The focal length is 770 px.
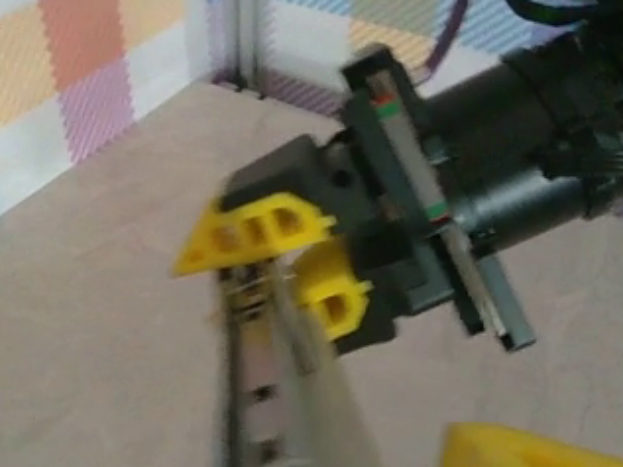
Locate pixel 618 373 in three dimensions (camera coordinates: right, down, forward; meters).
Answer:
(0.195, 0.089, 0.538)

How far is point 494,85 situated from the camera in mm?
249

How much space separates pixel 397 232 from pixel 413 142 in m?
0.03

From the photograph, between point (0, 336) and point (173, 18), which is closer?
point (0, 336)

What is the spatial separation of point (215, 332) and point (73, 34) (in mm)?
289

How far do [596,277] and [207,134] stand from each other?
0.36m

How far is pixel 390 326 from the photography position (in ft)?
0.85

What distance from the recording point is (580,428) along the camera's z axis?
1.651 feet

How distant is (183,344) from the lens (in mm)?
534

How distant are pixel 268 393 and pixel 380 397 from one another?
0.34 meters

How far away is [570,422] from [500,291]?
11.47 inches

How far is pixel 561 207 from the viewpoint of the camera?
24.9 cm

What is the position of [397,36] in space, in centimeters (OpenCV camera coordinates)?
(8.2, -19.2, 75.7)

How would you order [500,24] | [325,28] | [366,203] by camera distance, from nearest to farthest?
[366,203]
[500,24]
[325,28]

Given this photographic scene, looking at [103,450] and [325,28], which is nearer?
[103,450]

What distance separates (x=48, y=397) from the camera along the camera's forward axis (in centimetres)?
49.3

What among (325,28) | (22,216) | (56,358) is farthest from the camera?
(325,28)

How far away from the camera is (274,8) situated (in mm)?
814

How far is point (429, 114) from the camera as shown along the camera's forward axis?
0.789 feet

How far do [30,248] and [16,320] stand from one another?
0.263 ft

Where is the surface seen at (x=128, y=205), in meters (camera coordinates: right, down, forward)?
(-0.157, -0.024, 0.649)

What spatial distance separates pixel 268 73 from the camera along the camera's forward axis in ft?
2.82
